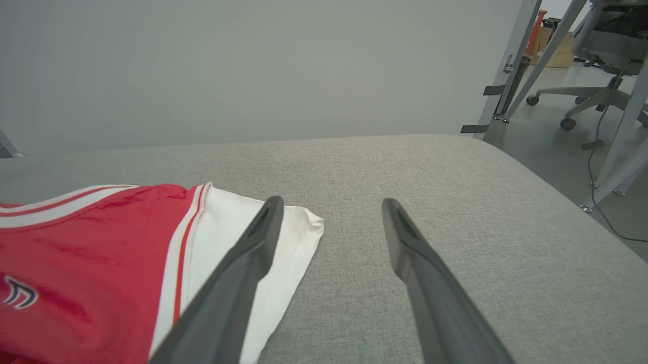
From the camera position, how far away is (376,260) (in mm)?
193

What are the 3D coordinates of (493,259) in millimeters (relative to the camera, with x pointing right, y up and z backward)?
(138, -64, -197)

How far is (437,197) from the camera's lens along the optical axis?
257 millimetres

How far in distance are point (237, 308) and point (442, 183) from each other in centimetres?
26.5

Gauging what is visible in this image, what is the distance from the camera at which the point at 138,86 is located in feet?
1.593

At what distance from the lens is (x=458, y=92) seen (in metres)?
0.515

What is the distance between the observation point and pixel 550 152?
1.199 meters

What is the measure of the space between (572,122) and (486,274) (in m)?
1.844

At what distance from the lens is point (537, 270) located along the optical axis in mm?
190

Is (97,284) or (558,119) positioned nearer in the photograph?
(97,284)

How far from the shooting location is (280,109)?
0.517 meters

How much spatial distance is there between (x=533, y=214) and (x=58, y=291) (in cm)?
40.3

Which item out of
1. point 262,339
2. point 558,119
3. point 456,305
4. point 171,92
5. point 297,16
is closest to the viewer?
point 456,305

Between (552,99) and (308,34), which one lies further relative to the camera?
(552,99)

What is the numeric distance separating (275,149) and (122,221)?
18.1 centimetres

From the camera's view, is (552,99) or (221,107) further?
(552,99)

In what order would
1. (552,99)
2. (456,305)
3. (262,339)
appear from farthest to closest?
(552,99) > (262,339) > (456,305)

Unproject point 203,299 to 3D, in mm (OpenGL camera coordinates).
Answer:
(-30, -30, -63)

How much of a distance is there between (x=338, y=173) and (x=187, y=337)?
24.4cm

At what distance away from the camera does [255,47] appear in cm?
44.8

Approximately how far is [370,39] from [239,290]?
1.577 ft

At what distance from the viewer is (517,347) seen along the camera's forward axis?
14.6cm

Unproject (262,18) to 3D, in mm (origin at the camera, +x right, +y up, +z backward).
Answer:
(-101, 276, -420)
